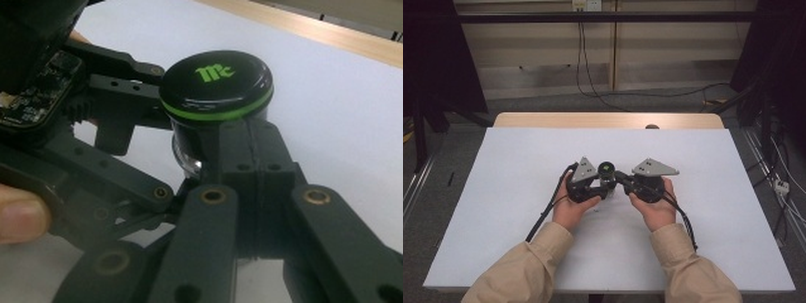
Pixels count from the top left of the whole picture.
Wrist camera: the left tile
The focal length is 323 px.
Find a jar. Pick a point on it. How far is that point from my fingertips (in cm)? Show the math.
Where the fingertips would meet: pixel (242, 143), depth ≈ 11.2 cm
Jar: pixel (216, 83), depth ≈ 11.6 cm
Forward = object depth − fingertip depth = 11.6 − 11.2 = 0.4 cm
Right of the fingertips ≈ -0.9 cm
Down from the fingertips ≈ -2.1 cm
Total distance = √(forward² + right² + down²) = √(0.4² + (-0.9)² + (-2.1)²) = 2.3 cm
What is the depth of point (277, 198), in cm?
9.1
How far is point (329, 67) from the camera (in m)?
0.322
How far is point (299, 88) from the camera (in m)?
0.296
